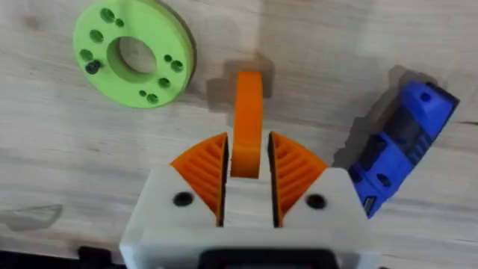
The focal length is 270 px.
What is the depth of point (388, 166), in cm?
24.1
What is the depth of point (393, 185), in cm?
25.3
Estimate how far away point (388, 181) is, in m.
0.249
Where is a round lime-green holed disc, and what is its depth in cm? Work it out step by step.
Location: (113, 19)
Edge pixels: (75, 53), (193, 53)
Size in pixels = 193 - 75 = 118 px
True size ≈ 8.9 cm
Depth = focal length · true size / size in pixels = 270 · 8.9 / 118 = 20.4 cm
